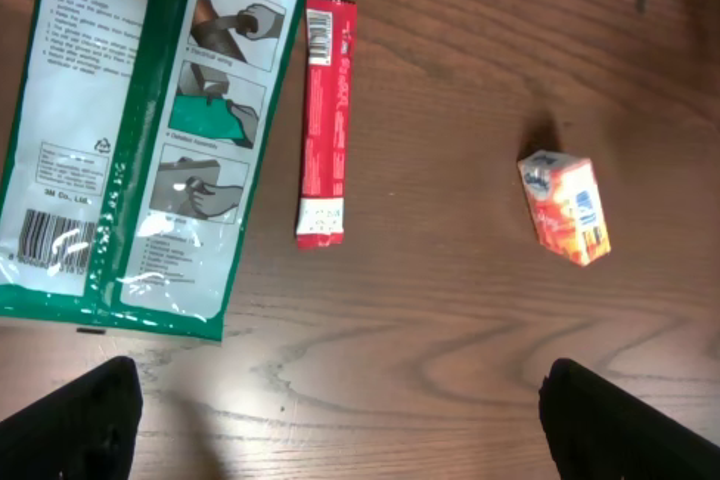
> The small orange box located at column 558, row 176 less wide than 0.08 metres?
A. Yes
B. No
A.
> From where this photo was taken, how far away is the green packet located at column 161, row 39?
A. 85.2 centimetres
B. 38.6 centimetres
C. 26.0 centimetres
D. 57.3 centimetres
C.
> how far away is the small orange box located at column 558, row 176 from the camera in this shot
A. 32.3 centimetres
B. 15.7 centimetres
A.
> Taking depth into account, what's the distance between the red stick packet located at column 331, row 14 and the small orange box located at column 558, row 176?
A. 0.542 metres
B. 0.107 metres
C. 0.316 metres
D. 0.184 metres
D.
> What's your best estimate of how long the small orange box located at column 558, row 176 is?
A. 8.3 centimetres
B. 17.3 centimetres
A.
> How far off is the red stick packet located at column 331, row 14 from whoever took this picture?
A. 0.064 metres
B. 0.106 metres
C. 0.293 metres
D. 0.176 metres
C.
